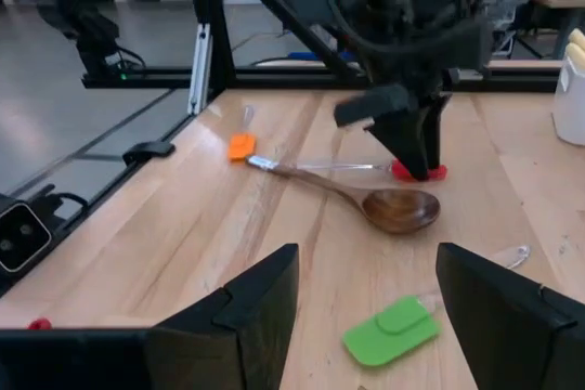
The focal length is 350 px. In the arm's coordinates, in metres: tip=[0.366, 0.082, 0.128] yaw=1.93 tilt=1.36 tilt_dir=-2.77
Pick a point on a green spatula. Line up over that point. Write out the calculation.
Green spatula: at (391, 327)
Going straight down, the gripper lands: below the image
Offset right in the image: about 0.019 m
Offset up in the image: about 0.062 m
Image right, in the arm's axes = (cos(yaw), sin(yaw)) = (cos(1.93), sin(1.93)) = (-0.352, 0.936)
Image up, in the arm's axes = (-sin(yaw), cos(yaw)) = (-0.936, -0.352)
Move = offset right * image right + offset up * image up = 0.019 * (-0.352, 0.936) + 0.062 * (-0.936, -0.352) = (-0.065, -0.004) m
Target = tip + move = (0.366, 0.082) + (-0.065, -0.004) = (0.301, 0.078) m
Distance to move = sqrt((-0.065)^2 + (-0.004)^2) = 0.065 m
Lined up before moving (within 0.02 m)? 0.065 >= 0.02, so no
